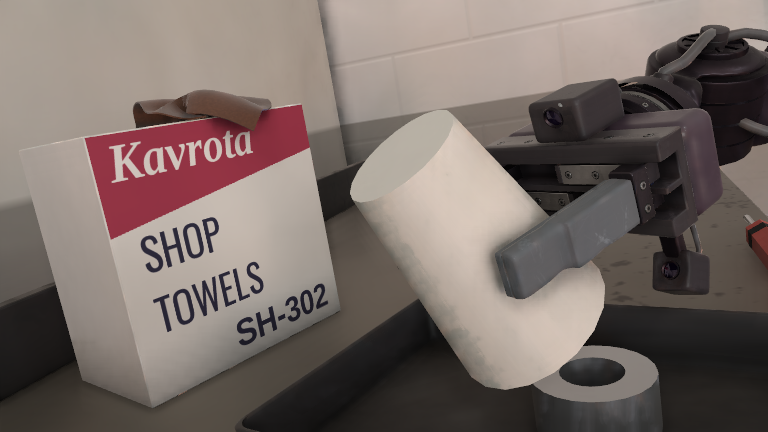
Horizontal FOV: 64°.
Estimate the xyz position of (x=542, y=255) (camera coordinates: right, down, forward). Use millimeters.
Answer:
(63, 16, 242)

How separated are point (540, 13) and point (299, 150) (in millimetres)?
1036

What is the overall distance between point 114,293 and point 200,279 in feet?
0.21

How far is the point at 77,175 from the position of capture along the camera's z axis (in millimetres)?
429

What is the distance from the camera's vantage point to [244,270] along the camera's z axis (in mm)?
506

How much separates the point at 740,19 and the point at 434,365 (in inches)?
47.74

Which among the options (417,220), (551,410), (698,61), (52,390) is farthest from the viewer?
(52,390)

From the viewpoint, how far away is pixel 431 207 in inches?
9.37

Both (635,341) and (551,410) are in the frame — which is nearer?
(551,410)

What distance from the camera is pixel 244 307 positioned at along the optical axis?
1.661 ft

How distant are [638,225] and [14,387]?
51.3cm

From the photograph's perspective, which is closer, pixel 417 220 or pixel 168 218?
pixel 417 220

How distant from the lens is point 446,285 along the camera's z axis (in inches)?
9.99

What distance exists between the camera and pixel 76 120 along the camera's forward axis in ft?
2.72

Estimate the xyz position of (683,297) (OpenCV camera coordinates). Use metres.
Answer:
(0.236, 0.064, 0.483)

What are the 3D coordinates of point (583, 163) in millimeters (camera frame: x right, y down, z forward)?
(97, -26, 298)

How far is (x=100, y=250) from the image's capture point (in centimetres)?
43.5

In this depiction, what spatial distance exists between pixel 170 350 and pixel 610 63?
1219 mm

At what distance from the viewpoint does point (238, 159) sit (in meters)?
0.50

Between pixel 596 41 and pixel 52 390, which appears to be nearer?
pixel 52 390

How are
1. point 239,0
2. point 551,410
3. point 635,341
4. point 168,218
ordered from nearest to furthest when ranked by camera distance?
point 551,410, point 635,341, point 168,218, point 239,0

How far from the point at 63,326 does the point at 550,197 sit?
0.47m

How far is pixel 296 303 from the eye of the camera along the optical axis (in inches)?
21.59
